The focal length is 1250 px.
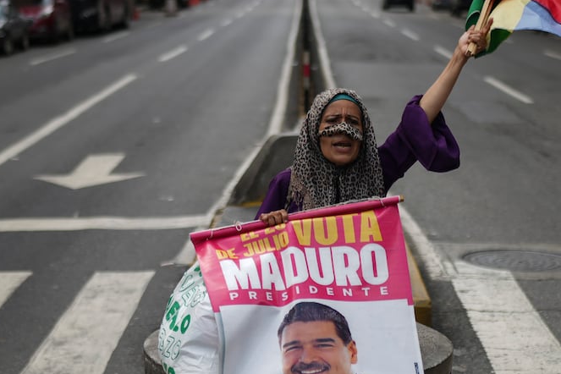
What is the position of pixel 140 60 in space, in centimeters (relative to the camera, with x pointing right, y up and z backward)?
(-354, 320, -3190)

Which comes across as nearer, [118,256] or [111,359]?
[111,359]

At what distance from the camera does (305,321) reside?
406 centimetres

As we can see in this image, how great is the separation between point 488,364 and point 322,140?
3296mm

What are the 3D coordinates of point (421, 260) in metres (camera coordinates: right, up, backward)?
(1.11, -0.58, -9.85)

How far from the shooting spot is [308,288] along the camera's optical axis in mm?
4114

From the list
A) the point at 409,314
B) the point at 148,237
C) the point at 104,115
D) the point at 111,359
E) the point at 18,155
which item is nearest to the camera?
the point at 409,314

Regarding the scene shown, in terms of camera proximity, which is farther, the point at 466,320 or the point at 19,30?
the point at 19,30

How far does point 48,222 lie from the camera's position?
1151 centimetres

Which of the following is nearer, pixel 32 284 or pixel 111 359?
pixel 111 359

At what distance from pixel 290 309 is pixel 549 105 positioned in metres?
17.8

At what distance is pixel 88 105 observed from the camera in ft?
69.9

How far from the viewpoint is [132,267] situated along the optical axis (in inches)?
384

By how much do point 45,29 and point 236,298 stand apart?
115 ft

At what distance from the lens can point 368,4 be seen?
7431cm

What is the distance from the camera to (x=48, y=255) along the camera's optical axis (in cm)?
1015

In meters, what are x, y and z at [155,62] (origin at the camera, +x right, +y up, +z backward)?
(-3.12, 3.10, -31.30)

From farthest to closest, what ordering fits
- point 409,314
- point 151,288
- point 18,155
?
point 18,155, point 151,288, point 409,314

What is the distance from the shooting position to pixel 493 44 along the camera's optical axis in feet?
15.1

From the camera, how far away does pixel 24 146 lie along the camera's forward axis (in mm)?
16363

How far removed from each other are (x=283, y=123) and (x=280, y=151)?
929 centimetres

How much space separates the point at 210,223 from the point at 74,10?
33088 mm

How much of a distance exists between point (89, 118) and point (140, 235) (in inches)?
350
